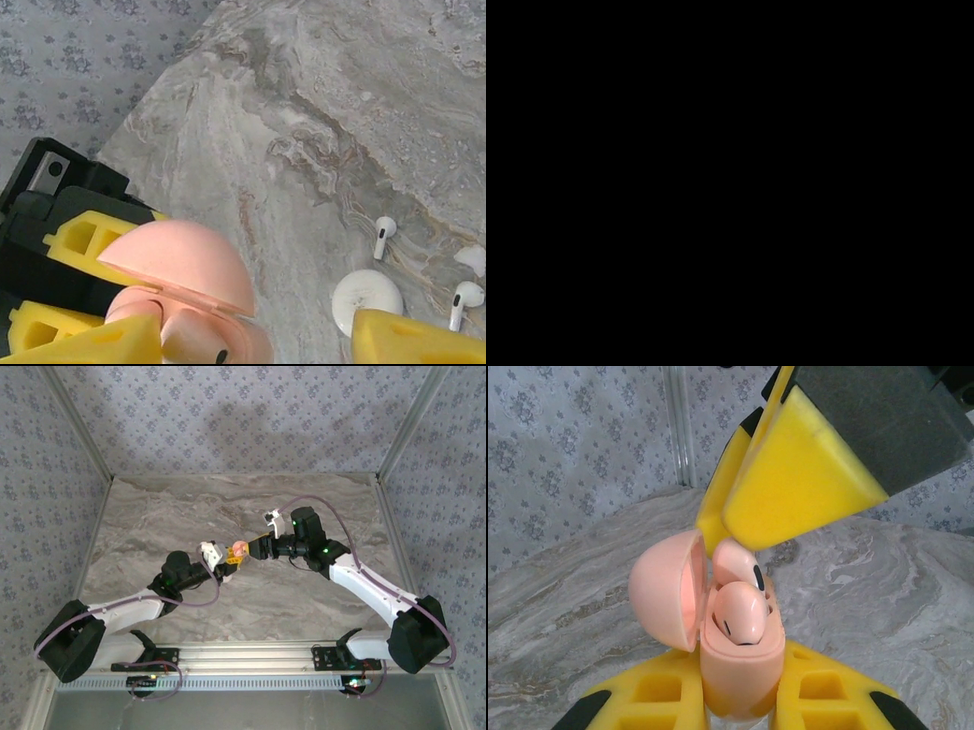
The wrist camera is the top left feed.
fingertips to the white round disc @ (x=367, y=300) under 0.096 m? Nope
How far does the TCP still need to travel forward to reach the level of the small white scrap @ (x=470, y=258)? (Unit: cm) 15.7 cm
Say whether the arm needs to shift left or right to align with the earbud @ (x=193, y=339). Left
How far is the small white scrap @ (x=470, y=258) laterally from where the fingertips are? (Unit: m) Right 0.145 m
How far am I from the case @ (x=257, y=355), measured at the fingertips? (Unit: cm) 1.3 cm
